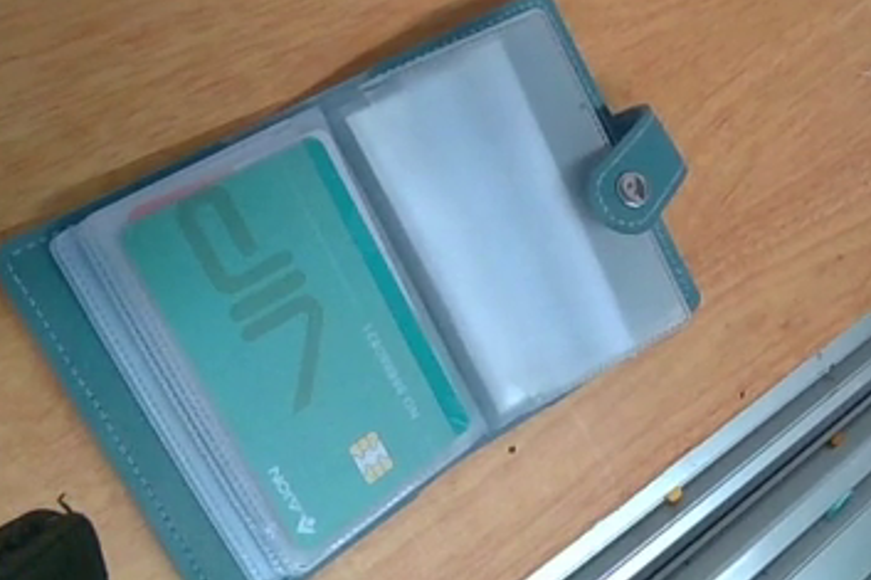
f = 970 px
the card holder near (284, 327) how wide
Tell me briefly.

About 0.098 m.

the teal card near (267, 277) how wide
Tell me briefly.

About 0.053 m.

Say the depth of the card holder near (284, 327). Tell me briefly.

Around 0.227 m.

